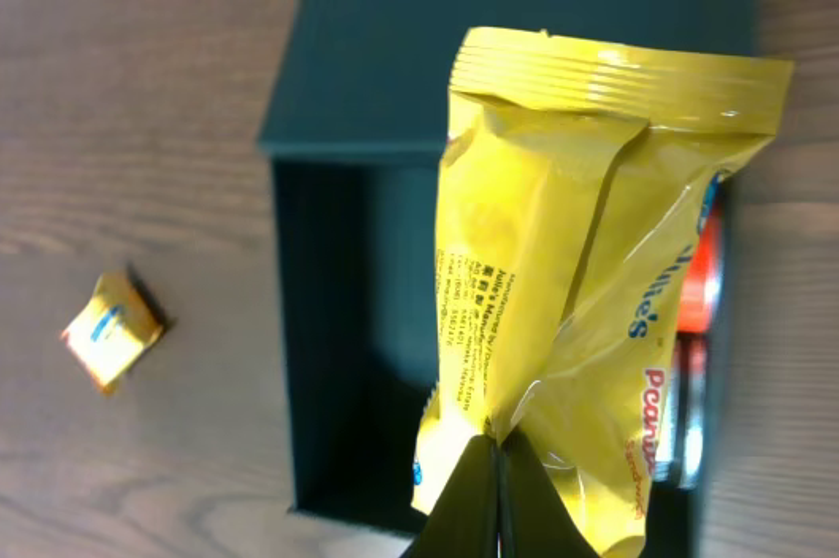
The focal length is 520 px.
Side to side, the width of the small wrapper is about 6.6 cm.
